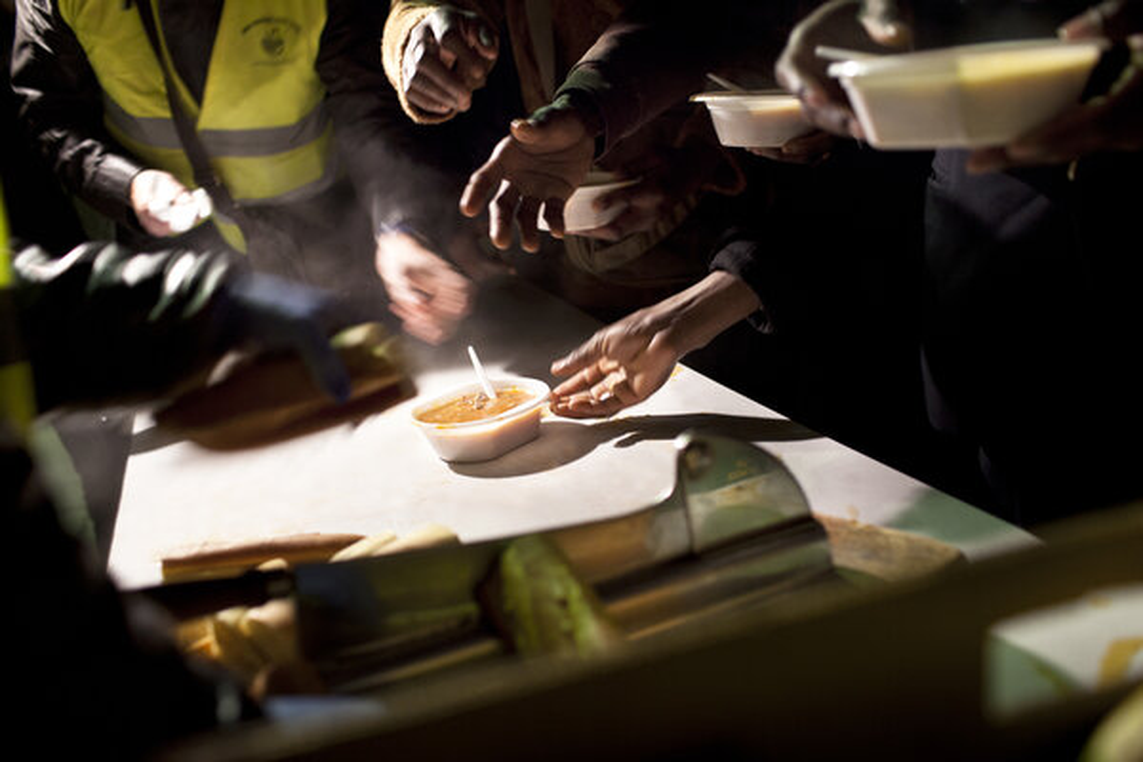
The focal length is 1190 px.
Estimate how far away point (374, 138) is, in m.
1.760
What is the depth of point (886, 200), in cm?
129.3
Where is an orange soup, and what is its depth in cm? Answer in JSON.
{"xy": [475, 406], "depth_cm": 132.5}
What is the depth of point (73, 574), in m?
0.650
